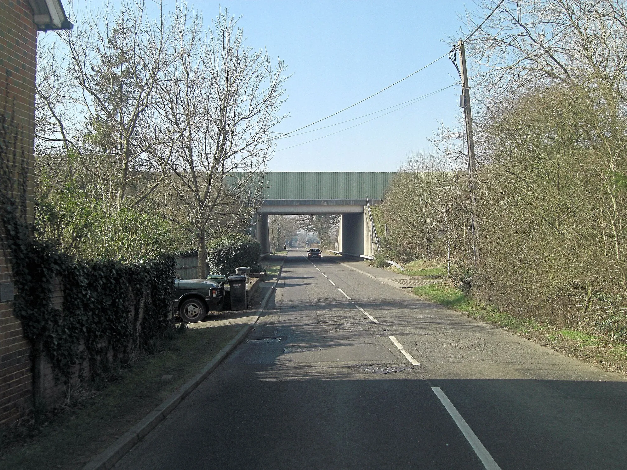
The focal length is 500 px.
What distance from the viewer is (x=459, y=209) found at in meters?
18.8

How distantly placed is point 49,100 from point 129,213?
5.86m

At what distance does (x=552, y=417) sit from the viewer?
227 inches

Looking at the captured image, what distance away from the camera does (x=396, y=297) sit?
68.1 feet

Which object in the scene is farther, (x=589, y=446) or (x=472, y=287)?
(x=472, y=287)

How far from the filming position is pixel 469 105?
1624 centimetres

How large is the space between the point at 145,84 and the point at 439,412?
11843 millimetres

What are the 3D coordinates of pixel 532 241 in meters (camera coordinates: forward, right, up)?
(11.61, 5.13, -0.16)

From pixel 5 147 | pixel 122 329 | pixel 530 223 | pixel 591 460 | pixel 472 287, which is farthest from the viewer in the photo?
pixel 472 287

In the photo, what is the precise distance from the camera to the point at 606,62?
11.7 m

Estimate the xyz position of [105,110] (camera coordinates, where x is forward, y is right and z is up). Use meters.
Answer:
(13.38, -5.61, 3.37)

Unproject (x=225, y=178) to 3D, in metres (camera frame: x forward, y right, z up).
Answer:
(19.23, -3.41, 2.21)

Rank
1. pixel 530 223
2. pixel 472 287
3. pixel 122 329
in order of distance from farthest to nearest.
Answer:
pixel 472 287 → pixel 530 223 → pixel 122 329

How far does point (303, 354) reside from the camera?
9.79 meters

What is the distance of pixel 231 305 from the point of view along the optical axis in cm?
1754

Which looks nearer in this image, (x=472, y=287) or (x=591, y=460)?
(x=591, y=460)

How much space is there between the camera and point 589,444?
4904mm

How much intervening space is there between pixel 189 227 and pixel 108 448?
42.0ft

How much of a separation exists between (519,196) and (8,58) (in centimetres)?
1042

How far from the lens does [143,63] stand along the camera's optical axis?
45.3 ft

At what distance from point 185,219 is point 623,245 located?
45.8 ft

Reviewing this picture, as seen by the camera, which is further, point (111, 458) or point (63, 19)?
point (63, 19)

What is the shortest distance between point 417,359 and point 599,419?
3684mm
